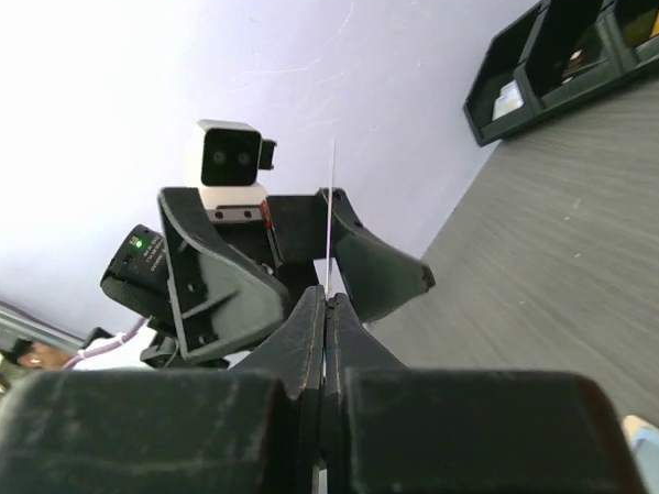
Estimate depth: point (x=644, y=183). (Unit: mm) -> Approx. 384mm
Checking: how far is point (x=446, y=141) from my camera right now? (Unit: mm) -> Approx. 723mm
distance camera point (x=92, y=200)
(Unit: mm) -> Approx. 693mm
